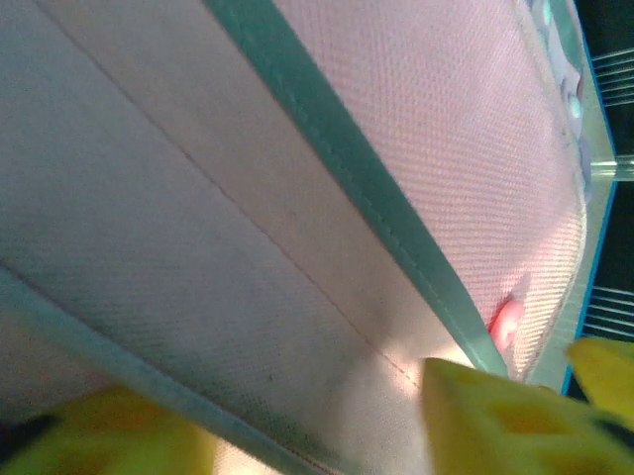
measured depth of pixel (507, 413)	7cm
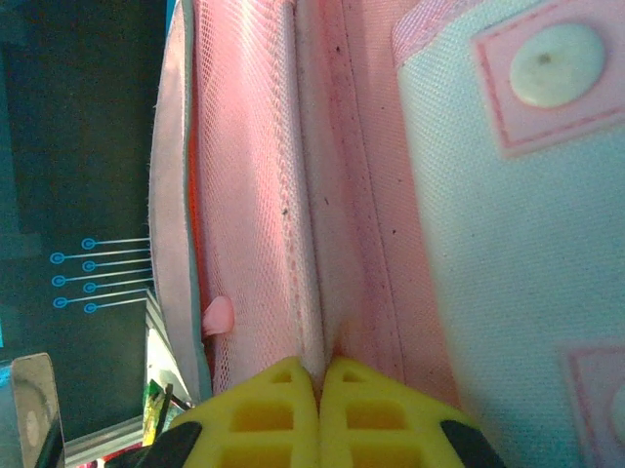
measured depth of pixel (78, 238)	54cm
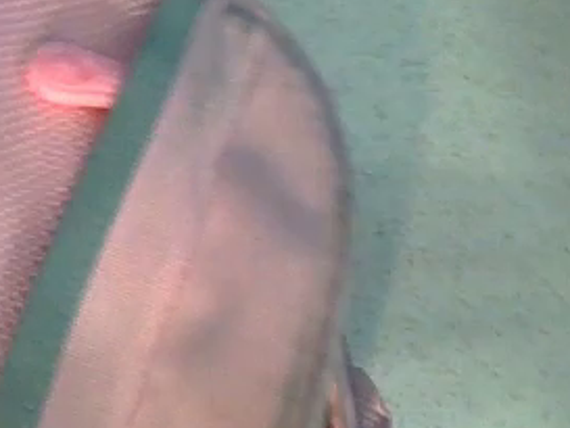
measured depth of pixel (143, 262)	16cm
